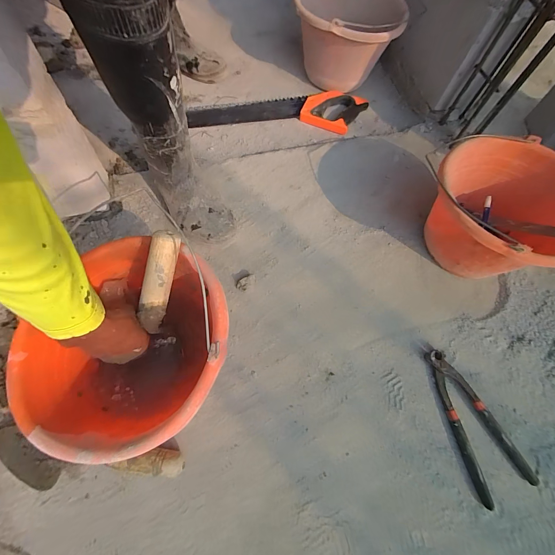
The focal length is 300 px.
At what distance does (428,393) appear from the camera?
48.1 cm

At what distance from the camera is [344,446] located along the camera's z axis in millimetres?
449

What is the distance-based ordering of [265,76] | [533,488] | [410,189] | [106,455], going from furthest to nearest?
[265,76] > [410,189] > [533,488] > [106,455]

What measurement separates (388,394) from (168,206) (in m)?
0.509

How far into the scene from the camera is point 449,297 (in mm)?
551

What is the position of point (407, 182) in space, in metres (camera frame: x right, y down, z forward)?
(0.291, -0.213, 0.672)

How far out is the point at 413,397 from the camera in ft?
1.563

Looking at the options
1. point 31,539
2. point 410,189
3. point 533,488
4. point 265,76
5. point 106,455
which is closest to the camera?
point 106,455

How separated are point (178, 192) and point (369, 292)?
393 mm

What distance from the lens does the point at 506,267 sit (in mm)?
491

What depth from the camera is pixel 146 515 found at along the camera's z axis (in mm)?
407

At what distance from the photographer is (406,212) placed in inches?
25.18

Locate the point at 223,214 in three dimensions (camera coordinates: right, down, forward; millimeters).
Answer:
(-101, -118, 556)

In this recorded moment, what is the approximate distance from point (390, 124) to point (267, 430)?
0.776m

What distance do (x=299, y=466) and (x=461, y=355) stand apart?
324mm

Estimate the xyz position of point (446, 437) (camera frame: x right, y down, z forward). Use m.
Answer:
(0.260, 0.245, 0.460)

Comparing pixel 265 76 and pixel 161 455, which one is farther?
pixel 265 76

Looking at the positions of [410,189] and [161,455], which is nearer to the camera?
[161,455]

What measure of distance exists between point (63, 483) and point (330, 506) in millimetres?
374

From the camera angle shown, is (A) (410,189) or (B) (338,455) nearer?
(B) (338,455)

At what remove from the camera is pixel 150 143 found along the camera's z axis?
44.6cm

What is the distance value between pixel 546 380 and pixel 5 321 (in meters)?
0.902

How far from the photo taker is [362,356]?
50.1 cm
